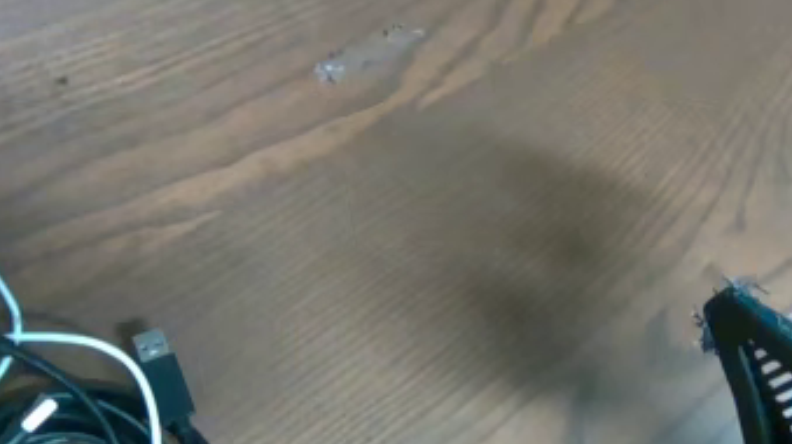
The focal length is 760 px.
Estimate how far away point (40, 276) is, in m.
0.33
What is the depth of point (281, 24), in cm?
42.8
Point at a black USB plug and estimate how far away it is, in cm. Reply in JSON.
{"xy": [153, 351], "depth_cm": 31.3}
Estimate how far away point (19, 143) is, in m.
0.34
